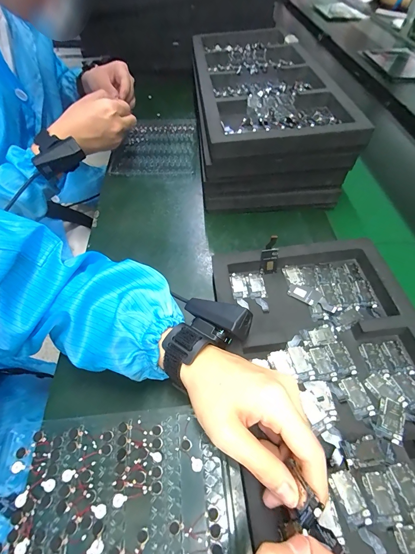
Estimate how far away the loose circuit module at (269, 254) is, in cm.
36.7
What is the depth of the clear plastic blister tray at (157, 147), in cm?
59.8
